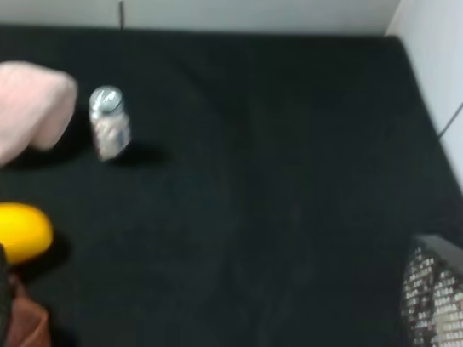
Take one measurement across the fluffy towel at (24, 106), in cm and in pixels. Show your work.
True size ≈ 9.5 cm
Edge pixels: (24, 62), (24, 149)
Apparent size = 149 − 62 = 87 px
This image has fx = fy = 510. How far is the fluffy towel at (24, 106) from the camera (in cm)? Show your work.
Depth = focal length × true size ÷ apparent size = 510 × 9.5 ÷ 87 = 55.7 cm
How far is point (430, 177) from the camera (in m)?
0.60
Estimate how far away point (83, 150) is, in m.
0.58
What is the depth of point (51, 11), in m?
0.71
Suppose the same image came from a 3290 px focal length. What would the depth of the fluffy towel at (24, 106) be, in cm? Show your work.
Depth = focal length × true size ÷ apparent size = 3290 × 9.5 ÷ 87 = 359.3 cm
